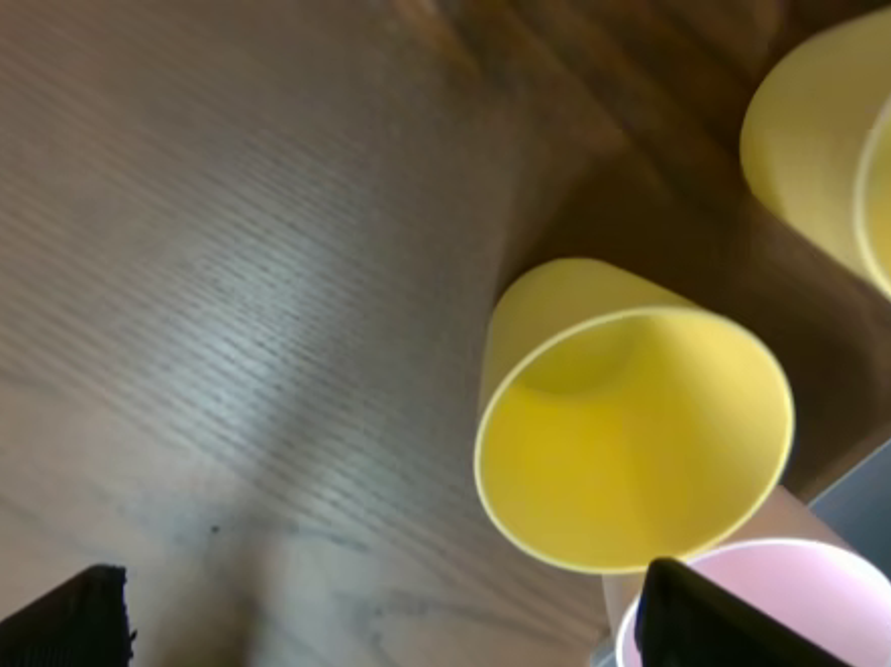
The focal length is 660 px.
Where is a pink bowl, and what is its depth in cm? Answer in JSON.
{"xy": [801, 579], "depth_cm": 18.2}
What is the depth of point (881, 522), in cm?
25.8
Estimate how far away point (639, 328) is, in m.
0.230
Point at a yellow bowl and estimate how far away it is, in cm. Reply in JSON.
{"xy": [635, 433], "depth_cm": 21.2}
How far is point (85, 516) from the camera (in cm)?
29.0
